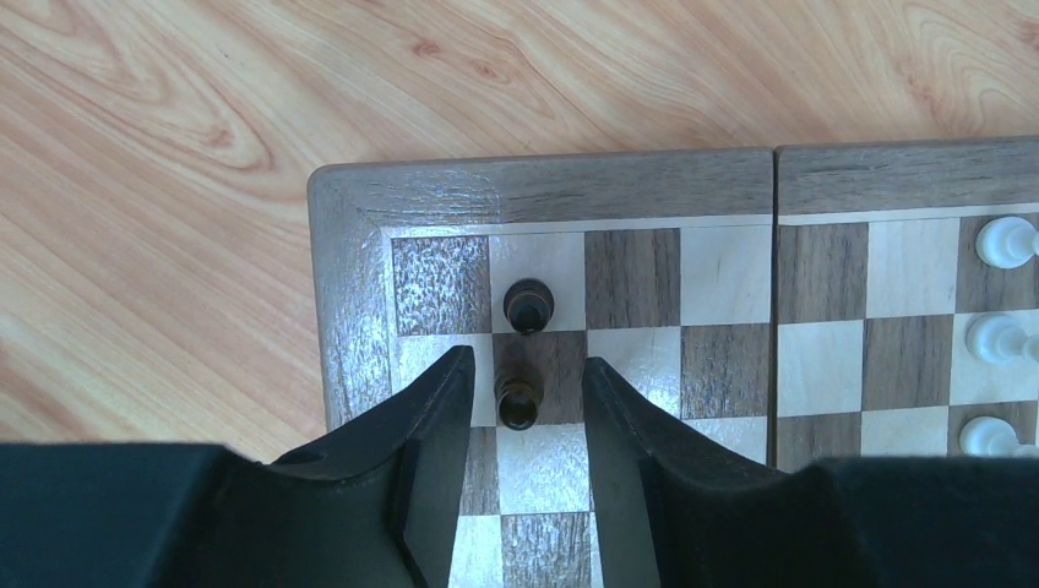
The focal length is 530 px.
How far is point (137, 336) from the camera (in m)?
0.19
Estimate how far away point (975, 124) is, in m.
0.19
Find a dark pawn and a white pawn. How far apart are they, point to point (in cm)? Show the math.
Dark pawn: at (528, 297), depth ≈ 15.8 cm
White pawn: at (1007, 238), depth ≈ 15.7 cm
Difference across the image ≈ 14.5 cm
Depth difference = 15.8 - 15.7 = 0.1 cm
Distance = √(difference across the image² + depth difference²) = √(14.5² + 0.1²) = 14.5 cm
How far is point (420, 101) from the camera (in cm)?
18.2
